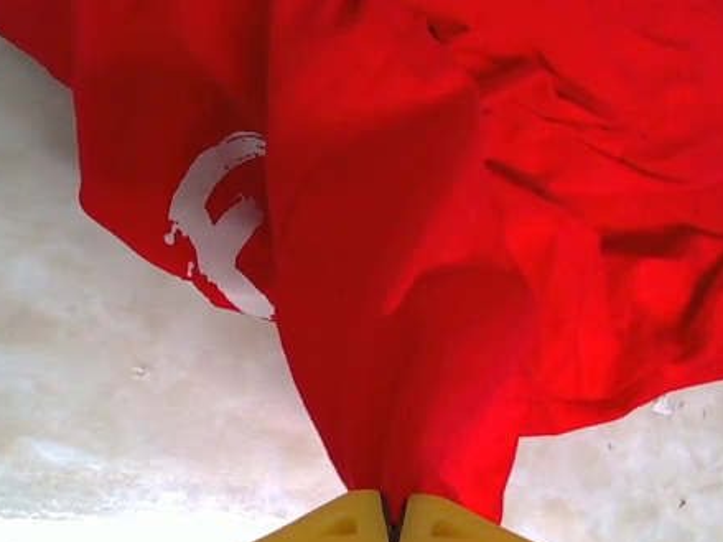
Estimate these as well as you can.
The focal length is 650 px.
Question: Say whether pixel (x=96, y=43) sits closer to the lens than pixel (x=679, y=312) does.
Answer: yes

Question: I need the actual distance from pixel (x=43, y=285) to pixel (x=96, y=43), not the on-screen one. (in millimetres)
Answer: 83mm

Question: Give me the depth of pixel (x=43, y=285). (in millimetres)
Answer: 225mm

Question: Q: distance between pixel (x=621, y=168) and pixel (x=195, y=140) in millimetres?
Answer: 201mm

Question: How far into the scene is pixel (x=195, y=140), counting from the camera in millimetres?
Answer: 208mm

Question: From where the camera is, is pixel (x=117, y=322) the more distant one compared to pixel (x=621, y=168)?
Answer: no

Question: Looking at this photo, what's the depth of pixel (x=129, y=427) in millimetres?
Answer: 237mm

